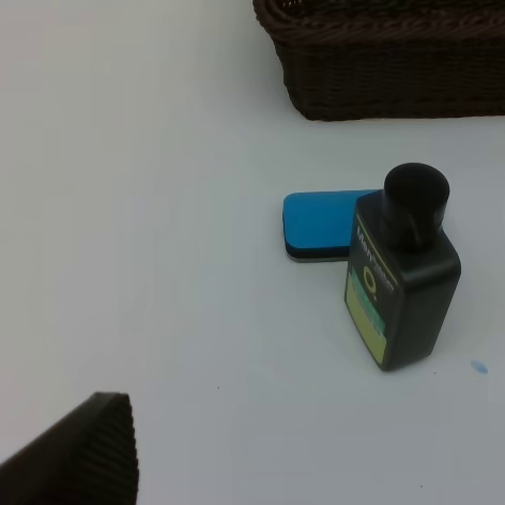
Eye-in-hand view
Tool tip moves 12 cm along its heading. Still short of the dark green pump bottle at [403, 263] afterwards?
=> yes
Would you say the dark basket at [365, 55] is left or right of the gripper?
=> right
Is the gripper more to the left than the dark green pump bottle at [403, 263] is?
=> yes
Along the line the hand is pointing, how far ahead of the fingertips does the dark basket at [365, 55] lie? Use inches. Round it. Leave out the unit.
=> 15
